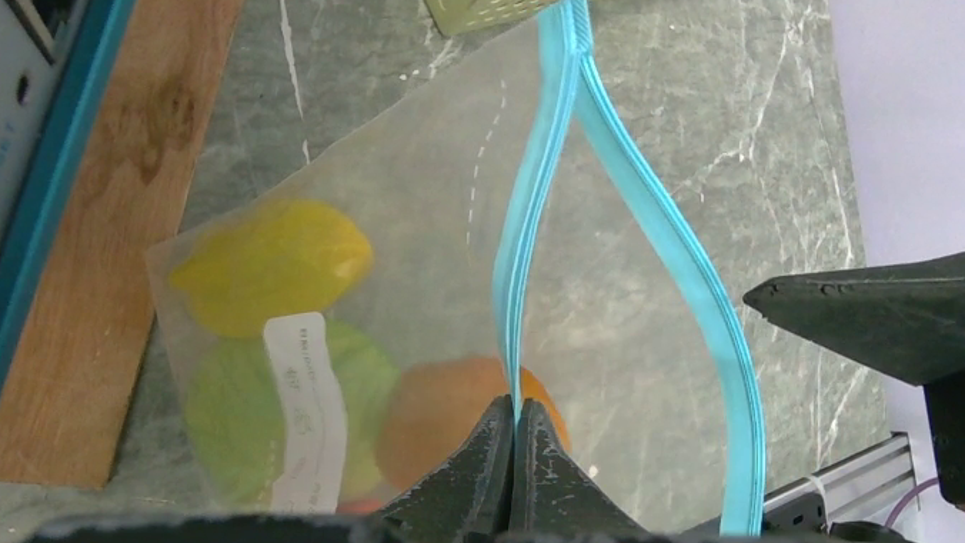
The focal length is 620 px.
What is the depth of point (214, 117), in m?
0.34
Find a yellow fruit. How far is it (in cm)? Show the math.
Position in the image: (274, 265)
Edge pixels: (243, 219), (298, 311)
Apparent span = sqrt((298 - 243)**2 + (311 - 219)**2) = 107 px
Real span ~ 5.9 cm
Distance = focal length * real span / apparent span = 620 * 5.9 / 107 = 34.2 cm
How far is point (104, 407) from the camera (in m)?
0.29
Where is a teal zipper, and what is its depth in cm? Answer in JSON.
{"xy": [568, 63], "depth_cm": 14.9}
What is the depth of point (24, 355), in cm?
27.8
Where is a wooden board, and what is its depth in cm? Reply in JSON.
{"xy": [63, 403], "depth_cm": 28.5}
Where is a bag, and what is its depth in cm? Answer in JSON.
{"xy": [387, 267], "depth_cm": 38.3}
